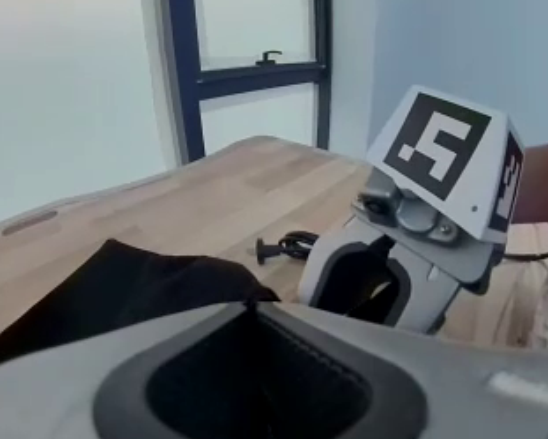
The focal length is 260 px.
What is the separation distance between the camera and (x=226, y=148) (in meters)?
0.71

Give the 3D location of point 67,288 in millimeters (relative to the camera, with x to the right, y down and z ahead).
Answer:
(-265, 100, 291)

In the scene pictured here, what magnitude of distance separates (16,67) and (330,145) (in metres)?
1.55

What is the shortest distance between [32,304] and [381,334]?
0.40m

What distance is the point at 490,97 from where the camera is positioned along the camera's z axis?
151.1cm

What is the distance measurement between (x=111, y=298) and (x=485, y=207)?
1.174 feet

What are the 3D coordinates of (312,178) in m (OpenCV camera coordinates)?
(0.083, -0.085, 0.558)

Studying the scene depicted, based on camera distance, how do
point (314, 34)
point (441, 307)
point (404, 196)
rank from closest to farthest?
point (441, 307) < point (404, 196) < point (314, 34)

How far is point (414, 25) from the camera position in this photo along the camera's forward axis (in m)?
1.41

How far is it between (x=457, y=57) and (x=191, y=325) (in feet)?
7.57

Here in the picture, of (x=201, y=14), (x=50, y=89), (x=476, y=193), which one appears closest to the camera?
(x=476, y=193)

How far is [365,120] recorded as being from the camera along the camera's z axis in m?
1.34

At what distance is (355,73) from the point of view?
124.4cm

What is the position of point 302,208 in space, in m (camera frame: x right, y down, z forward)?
(0.049, -0.018, 0.462)

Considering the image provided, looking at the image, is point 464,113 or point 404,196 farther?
point 404,196

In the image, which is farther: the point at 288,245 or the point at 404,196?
the point at 288,245

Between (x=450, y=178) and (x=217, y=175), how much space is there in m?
0.50

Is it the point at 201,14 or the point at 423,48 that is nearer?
the point at 201,14

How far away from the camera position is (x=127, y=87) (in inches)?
28.92

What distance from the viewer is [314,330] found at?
3.53 inches

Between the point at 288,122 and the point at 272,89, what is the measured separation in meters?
0.23

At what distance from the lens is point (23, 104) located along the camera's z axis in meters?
0.53

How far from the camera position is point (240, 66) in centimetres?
100.2
